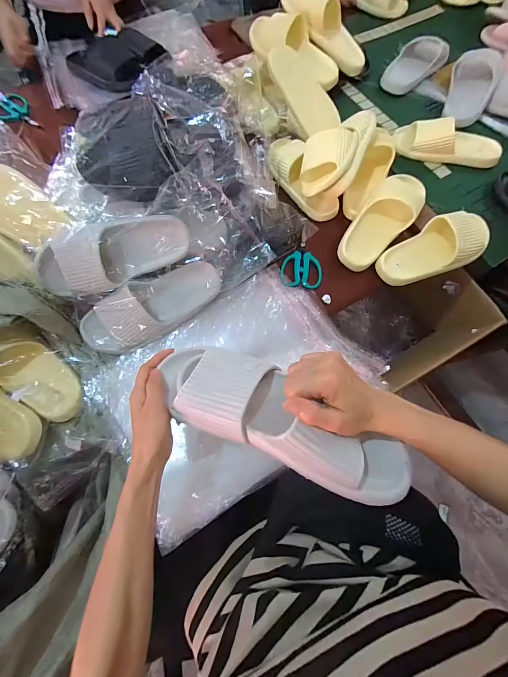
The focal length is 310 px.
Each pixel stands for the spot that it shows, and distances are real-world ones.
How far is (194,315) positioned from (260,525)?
0.358m

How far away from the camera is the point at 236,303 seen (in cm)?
59.5

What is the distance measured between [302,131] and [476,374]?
107.4 cm

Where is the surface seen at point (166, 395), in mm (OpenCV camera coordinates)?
(-114, 74, 399)

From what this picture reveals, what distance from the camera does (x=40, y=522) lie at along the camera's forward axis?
0.519 m

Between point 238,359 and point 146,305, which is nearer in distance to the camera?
point 238,359

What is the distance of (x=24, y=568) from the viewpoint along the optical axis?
49.5 cm

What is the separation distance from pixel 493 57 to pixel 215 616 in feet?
4.421

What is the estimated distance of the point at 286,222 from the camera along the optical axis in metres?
0.671

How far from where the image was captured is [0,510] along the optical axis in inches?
16.49

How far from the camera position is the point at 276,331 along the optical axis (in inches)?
23.52

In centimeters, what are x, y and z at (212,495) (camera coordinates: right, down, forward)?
(-5.9, 22.5, 44.1)

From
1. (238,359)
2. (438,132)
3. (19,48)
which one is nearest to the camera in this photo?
(238,359)

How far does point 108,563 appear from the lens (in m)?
0.317

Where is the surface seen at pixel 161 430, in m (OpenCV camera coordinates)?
(-0.111, 0.111, 0.371)

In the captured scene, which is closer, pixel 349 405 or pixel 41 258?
pixel 349 405

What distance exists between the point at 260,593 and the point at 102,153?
629mm

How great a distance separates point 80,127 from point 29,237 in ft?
0.713

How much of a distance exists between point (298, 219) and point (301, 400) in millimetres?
510

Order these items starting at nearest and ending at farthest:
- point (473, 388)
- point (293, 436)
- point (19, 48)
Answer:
point (293, 436) → point (19, 48) → point (473, 388)

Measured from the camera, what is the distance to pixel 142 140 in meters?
0.497

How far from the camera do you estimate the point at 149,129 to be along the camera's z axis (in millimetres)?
504

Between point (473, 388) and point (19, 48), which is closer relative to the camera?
point (19, 48)
